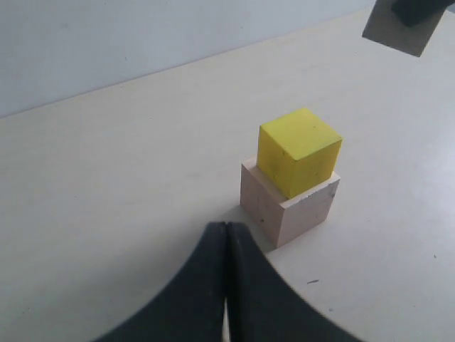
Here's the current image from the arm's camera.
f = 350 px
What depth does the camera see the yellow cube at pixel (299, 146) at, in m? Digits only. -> 0.334
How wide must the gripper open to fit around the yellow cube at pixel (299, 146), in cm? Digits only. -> 8.2
